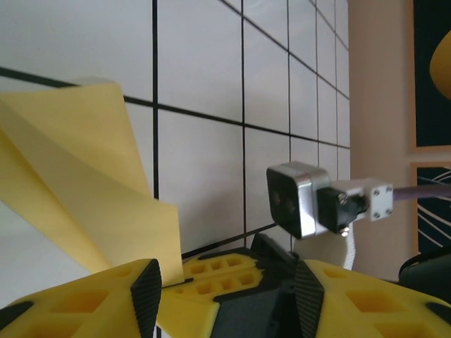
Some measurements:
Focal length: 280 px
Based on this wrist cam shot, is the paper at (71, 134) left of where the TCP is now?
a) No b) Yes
b

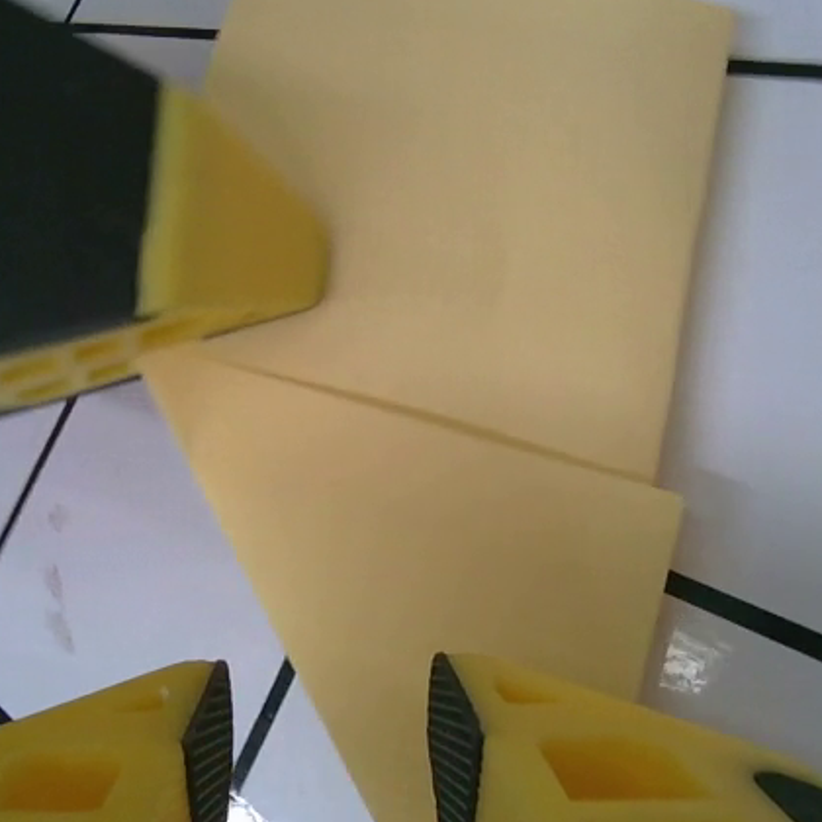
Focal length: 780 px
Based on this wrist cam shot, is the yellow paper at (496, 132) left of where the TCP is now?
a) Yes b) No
b

